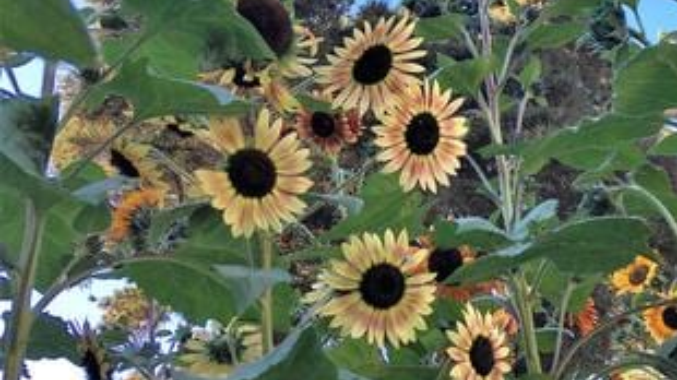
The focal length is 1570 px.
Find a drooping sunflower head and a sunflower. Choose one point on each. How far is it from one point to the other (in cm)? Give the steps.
Drooping sunflower head: at (376, 289), depth ≈ 173.8 cm
Sunflower: at (256, 175), depth ≈ 162.0 cm
Offset across the image ≈ 18.0 cm
Depth offset = 173.8 - 162.0 = 11.8 cm
Straight-line distance = sqrt(offset across the image^2 + depth offset^2) = sqrt(18.0^2 + 11.8^2) = 21.5 cm
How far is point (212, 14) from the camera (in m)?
1.474
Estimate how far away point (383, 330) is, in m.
1.744
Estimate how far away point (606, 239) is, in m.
1.536
